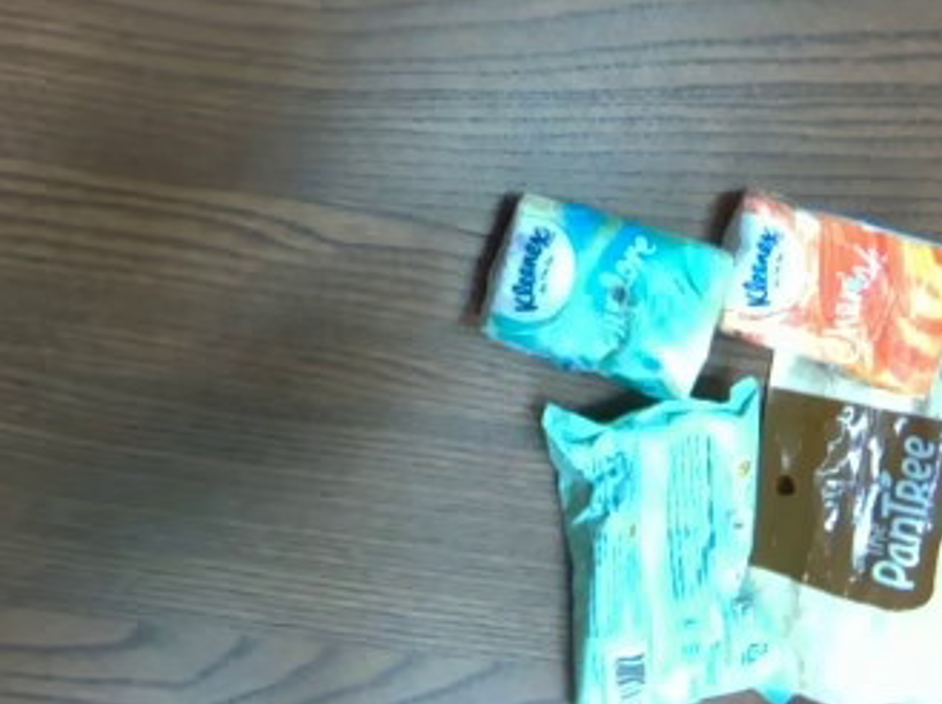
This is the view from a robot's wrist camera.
For the blue pack at pixel column 611, row 290 to end up at the bag at pixel column 871, row 502, does it shift right or left?
Right
Would the blue pack at pixel column 611, row 290 turn out narrow enough for fingers spreading to 31 mm?
No
Considering only the vertical axis of the image, is the bag at pixel column 871, row 502 down or up from the blue pack at pixel column 611, row 290?
Down
